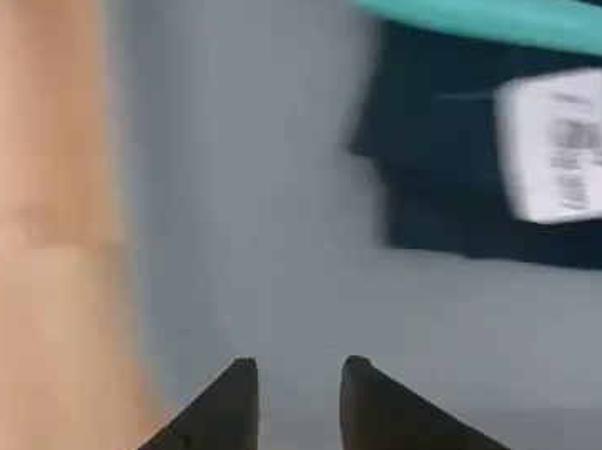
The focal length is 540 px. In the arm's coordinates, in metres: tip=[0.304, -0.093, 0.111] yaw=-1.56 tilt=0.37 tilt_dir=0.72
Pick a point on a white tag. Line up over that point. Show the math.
White tag: at (561, 110)
Going straight down, the gripper lands at: (344, 306)
Error right in the picture ≈ 0.076 m
Error up in the picture ≈ 0.073 m
Picture right, in the arm's axes = (cos(yaw), sin(yaw)) = (cos(-1.56), sin(-1.56)) = (0.011, -1.000)
Picture up, in the arm's axes = (-sin(yaw), cos(yaw)) = (1.000, 0.011)
Move = error right * picture right + error up * picture up = 0.076 * (0.011, -1.000) + 0.073 * (1.000, 0.011) = (0.074, -0.075) m
Goal = tip + move = (0.304, -0.093) + (0.074, -0.075) = (0.378, -0.168) m
Distance to move = sqrt(0.074^2 + (-0.075)^2) = 0.105 m
Lined up before the move (within 0.02 m)? 0.105 >= 0.02, so no
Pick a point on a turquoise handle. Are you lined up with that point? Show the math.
Turquoise handle: at (504, 14)
Going straight down, the gripper lands at: (344, 306)
Error right in the picture ≈ 0.055 m
Error up in the picture ≈ 0.106 m
Picture right, in the arm's axes = (cos(yaw), sin(yaw)) = (cos(-1.56), sin(-1.56)) = (0.011, -1.000)
Picture up, in the arm's axes = (-sin(yaw), cos(yaw)) = (1.000, 0.011)
Move = error right * picture right + error up * picture up = 0.055 * (0.011, -1.000) + 0.106 * (1.000, 0.011) = (0.107, -0.054) m
Goal = tip + move = (0.304, -0.093) + (0.107, -0.054) = (0.411, -0.147) m
Distance to move = sqrt(0.107^2 + (-0.054)^2) = 0.120 m
Lined up (within 0.02 m)? 0.120 >= 0.02, so no
